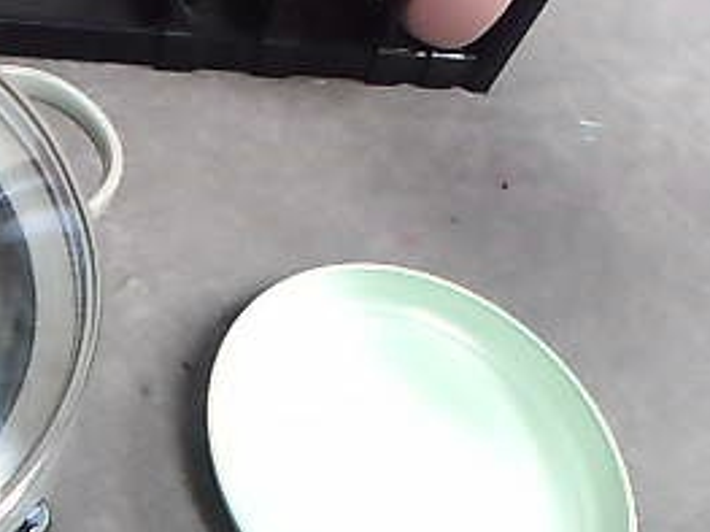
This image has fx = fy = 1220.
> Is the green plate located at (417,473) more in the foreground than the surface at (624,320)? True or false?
True
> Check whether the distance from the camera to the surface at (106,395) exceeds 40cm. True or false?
True
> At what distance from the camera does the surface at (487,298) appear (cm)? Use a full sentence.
In camera coordinates, the surface at (487,298) has a depth of 65.1cm.
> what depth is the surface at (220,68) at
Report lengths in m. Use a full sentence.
Seen from the camera, the surface at (220,68) lies at a depth of 0.678m.
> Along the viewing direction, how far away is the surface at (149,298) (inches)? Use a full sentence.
The camera sees the surface at (149,298) at a depth of 22.0in.
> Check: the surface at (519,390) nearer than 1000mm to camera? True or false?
True
